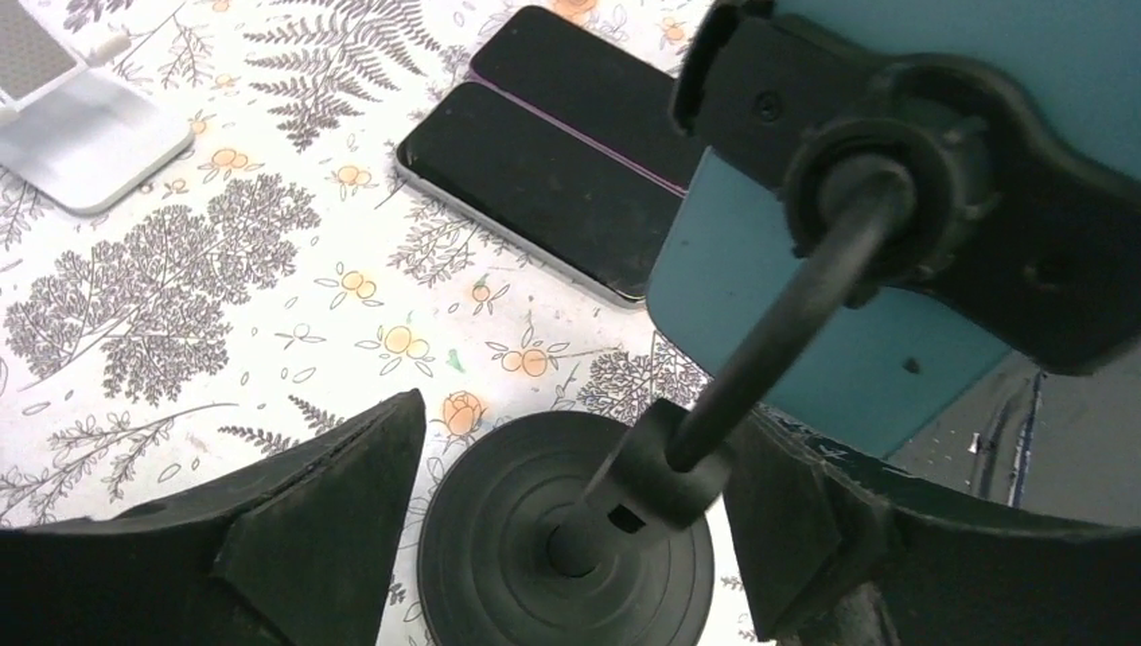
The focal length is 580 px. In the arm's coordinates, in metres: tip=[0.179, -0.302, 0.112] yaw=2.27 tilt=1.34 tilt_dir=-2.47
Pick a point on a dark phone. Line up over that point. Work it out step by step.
Dark phone: at (544, 61)
Where the gripper would land: (537, 479)
Error right in the image ≈ -0.004 m
Error up in the image ≈ 0.230 m
Image right, in the arm's axes = (cos(yaw), sin(yaw)) = (cos(2.27), sin(2.27)) = (-0.644, 0.765)
Image up, in the arm's axes = (-sin(yaw), cos(yaw)) = (-0.765, -0.644)
Move = error right × image right + error up × image up = -0.004 × (-0.644, 0.765) + 0.230 × (-0.765, -0.644) = (-0.173, -0.151) m
Goal = tip + move = (0.179, -0.302) + (-0.173, -0.151) = (0.006, -0.453) m
Length of the move = √((-0.173)² + (-0.151)²) = 0.230 m
Lined up already (within 0.02 m)? 0.230 ≥ 0.02, so no
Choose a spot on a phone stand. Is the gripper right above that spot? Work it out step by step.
Phone stand: at (89, 137)
Where the gripper would land: (537, 479)
Error right in the image ≈ -0.214 m
Error up in the image ≈ 0.149 m
Image right, in the arm's axes = (cos(yaw), sin(yaw)) = (cos(2.27), sin(2.27)) = (-0.644, 0.765)
Image up, in the arm's axes = (-sin(yaw), cos(yaw)) = (-0.765, -0.644)
Move = error right × image right + error up × image up = -0.214 × (-0.644, 0.765) + 0.149 × (-0.765, -0.644) = (0.024, -0.260) m
Goal = tip + move = (0.179, -0.302) + (0.024, -0.260) = (0.203, -0.562) m
Length of the move = √(0.024² + (-0.260)²) = 0.261 m
Lined up (within 0.02 m)? 0.261 ≥ 0.02, so no
